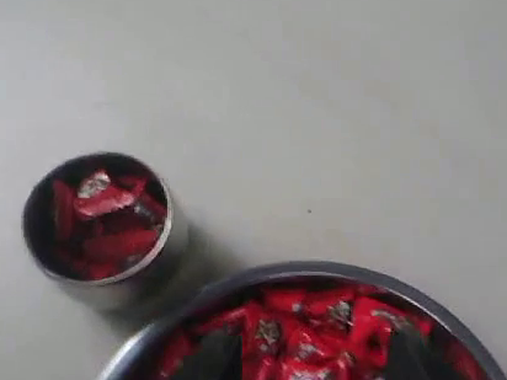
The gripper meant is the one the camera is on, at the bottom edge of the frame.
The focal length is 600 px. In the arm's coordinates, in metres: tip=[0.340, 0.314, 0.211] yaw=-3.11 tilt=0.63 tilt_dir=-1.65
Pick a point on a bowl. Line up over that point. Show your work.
Bowl: at (122, 289)
Where the gripper would land: (278, 376)
Offset right in the picture ≈ -0.076 m
Offset up in the picture ≈ 0.038 m
Picture right, in the arm's axes = (cos(yaw), sin(yaw)) = (cos(-3.11), sin(-3.11)) = (-1.000, -0.032)
Picture up, in the arm's axes = (-sin(yaw), cos(yaw)) = (0.032, -1.000)
Move = offset right · picture right + offset up · picture up = -0.076 · (-1.000, -0.032) + 0.038 · (0.032, -1.000) = (0.077, -0.036) m
Goal = tip + move = (0.340, 0.314) + (0.077, -0.036) = (0.417, 0.278) m
Length of the move = √(0.077² + (-0.036)²) = 0.085 m
Lined up before the move (within 0.02 m)? 0.085 ≥ 0.02, so no
